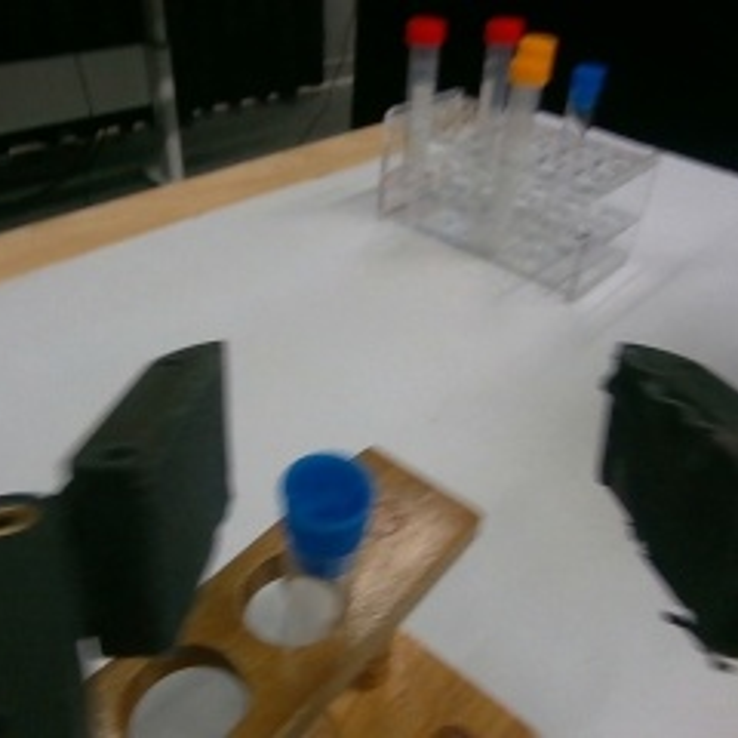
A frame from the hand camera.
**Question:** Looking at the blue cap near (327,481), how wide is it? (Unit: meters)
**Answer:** 0.014

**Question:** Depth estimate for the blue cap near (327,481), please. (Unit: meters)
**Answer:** 0.119

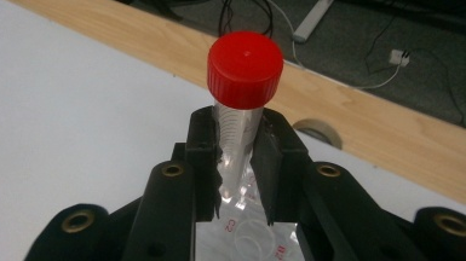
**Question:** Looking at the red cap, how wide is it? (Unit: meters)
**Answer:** 0.016

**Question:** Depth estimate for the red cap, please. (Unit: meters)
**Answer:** 0.058

